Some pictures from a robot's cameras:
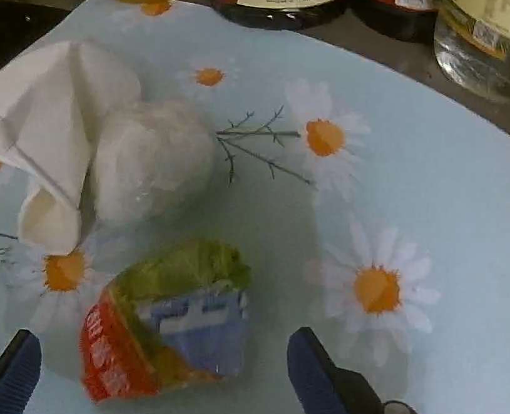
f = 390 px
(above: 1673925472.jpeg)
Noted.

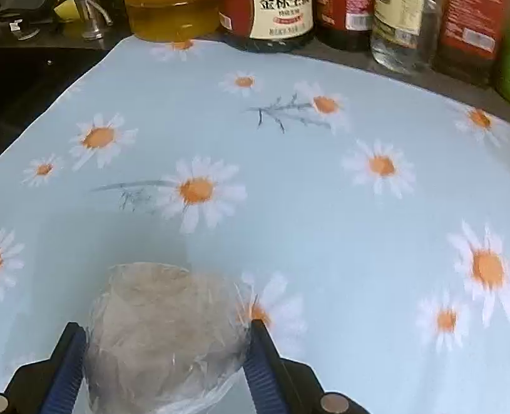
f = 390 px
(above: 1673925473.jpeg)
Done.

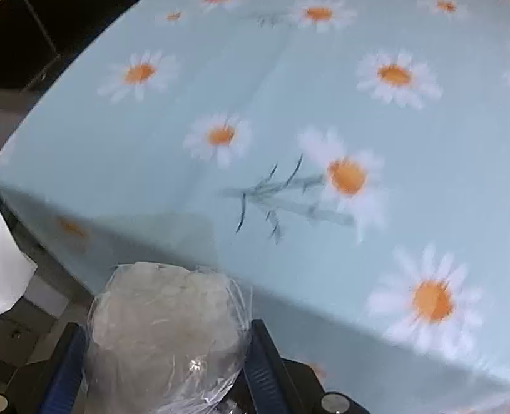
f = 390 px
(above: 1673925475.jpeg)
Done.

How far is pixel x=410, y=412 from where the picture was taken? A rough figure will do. 23 cm
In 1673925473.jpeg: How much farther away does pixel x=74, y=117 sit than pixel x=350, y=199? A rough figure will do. 6 cm
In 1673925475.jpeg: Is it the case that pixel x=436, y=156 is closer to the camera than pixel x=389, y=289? no
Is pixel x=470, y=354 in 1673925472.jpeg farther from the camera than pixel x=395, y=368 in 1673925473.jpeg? no
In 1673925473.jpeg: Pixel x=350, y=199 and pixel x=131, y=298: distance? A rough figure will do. 18 cm
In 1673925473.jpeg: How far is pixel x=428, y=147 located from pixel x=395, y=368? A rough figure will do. 17 cm
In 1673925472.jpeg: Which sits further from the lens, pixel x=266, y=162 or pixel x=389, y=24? pixel x=389, y=24
